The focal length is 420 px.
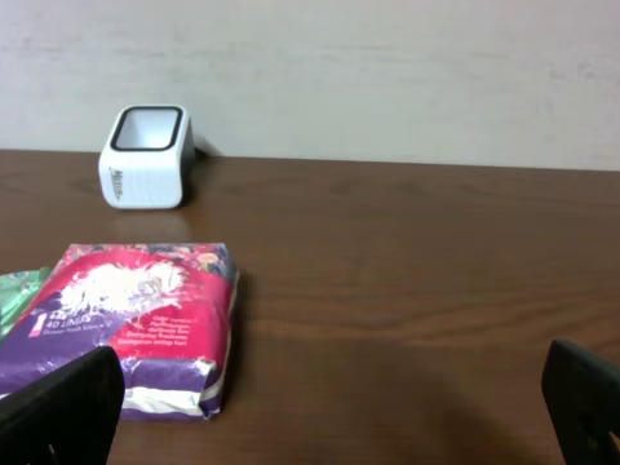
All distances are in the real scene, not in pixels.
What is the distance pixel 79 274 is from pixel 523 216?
449 mm

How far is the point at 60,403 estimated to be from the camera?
0.07 meters

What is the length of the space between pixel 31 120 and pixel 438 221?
1.888ft

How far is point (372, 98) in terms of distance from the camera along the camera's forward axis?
55.6cm

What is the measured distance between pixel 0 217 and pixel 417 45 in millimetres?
524

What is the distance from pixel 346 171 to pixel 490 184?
0.634ft

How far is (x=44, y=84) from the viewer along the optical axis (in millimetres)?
574

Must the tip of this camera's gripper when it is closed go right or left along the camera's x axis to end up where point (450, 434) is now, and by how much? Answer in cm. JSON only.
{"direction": "right", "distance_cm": 8.2}

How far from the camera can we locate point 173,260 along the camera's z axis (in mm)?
301

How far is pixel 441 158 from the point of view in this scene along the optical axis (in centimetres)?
59.3

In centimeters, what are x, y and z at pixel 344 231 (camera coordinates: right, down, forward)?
(3.7, -0.1, 44.9)

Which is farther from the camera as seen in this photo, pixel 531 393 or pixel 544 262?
pixel 544 262

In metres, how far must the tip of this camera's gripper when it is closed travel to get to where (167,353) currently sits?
0.17

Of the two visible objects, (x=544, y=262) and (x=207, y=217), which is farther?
(x=207, y=217)

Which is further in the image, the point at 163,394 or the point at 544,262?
the point at 544,262

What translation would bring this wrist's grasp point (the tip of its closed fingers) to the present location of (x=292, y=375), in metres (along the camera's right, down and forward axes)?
(-0.015, 0.064, 0.195)

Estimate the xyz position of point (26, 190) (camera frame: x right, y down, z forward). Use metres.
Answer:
(-0.348, -0.052, 0.525)

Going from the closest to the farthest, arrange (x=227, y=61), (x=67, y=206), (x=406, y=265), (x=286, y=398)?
(x=286, y=398) → (x=406, y=265) → (x=67, y=206) → (x=227, y=61)

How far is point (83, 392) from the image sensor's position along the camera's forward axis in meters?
0.08

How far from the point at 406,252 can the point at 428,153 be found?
232 millimetres

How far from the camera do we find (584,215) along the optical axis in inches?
18.93

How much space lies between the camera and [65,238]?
0.44 metres

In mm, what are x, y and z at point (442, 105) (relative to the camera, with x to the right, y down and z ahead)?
(178, -170, 553)

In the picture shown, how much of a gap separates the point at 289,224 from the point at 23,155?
435 millimetres

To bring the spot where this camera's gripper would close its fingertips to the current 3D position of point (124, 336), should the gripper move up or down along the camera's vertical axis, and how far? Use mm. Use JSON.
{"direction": "down", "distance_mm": 25}

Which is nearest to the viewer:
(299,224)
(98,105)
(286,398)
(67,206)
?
(286,398)

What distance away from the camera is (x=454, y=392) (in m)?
0.28
